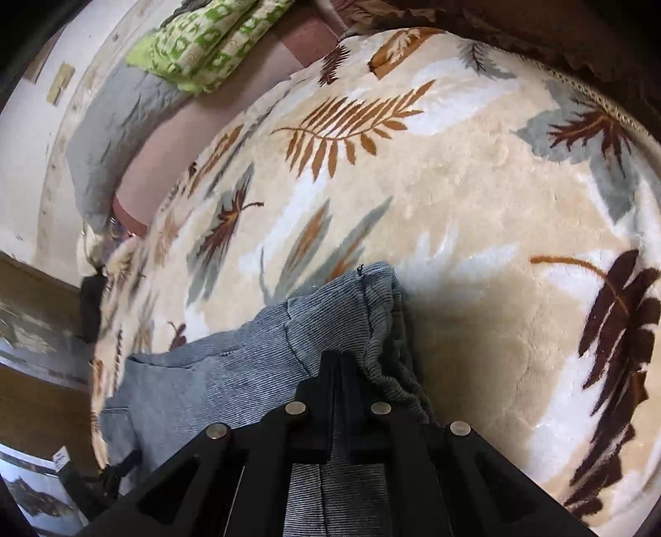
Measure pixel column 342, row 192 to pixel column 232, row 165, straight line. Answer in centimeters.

Best guess: 24.6cm.

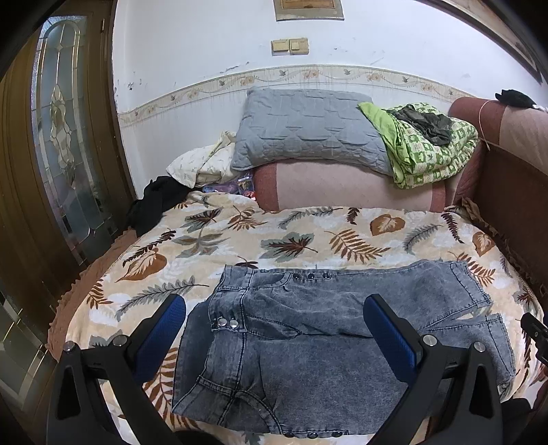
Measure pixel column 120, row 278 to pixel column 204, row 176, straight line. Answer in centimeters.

Best guess: 51.3cm.

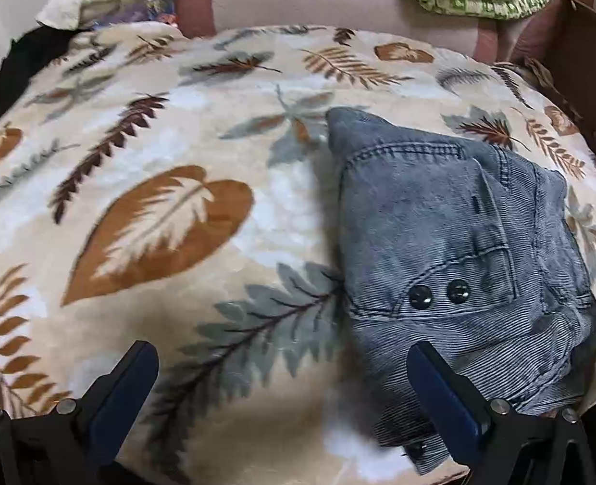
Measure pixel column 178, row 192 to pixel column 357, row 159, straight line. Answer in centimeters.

Best guess: 14.5cm.

